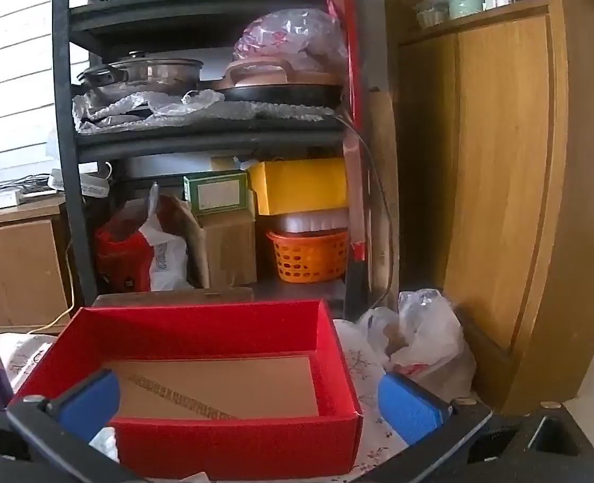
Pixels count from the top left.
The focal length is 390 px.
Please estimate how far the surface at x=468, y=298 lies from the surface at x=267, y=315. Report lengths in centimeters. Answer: 55.2 centimeters.
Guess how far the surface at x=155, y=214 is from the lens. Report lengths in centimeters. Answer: 84.0 centimeters.
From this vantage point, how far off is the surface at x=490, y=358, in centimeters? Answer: 69.1 centimeters.
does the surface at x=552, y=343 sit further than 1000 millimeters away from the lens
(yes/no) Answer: No.
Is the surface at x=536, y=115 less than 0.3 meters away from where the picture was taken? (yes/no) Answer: No.
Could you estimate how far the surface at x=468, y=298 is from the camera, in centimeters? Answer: 79.6 centimeters.
